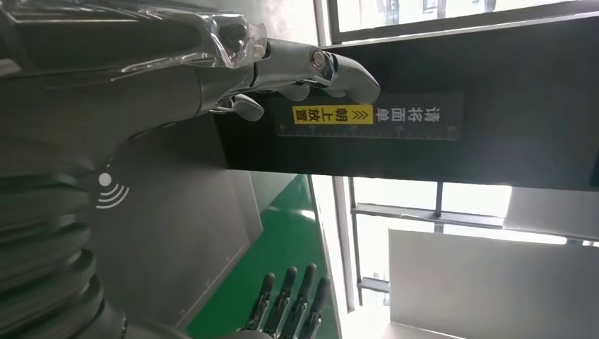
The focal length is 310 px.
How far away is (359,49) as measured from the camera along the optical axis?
0.278 meters
